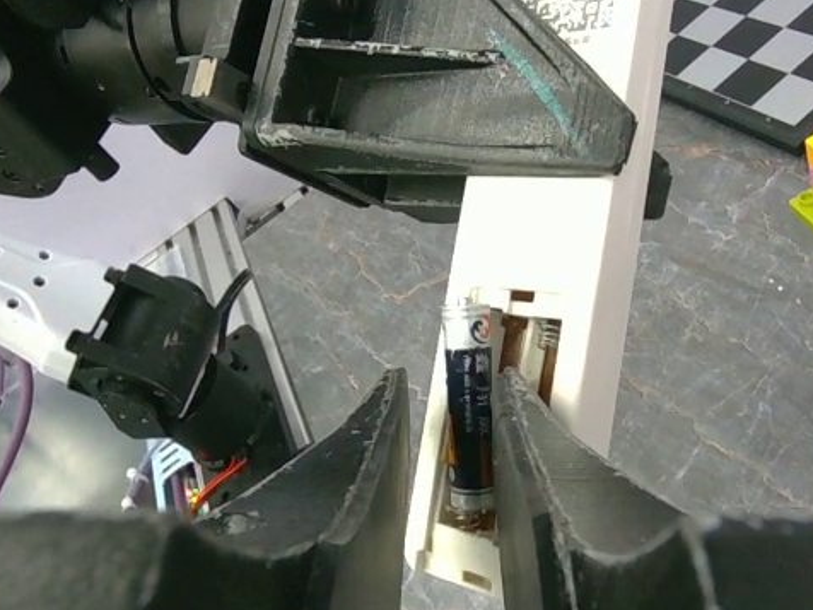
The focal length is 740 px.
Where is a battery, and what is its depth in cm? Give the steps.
Location: (465, 316)
Edge pixels: (466, 301), (473, 526)
Size in pixels = sqrt((473 - 466)^2 + (526 - 301)^2) = 225 px
Physical size ≈ 4.6 cm
Depth = focal length * physical size / size in pixels = 740 * 4.6 / 225 = 15.1 cm
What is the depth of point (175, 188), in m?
0.750
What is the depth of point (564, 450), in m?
0.099
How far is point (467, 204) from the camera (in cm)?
16.1
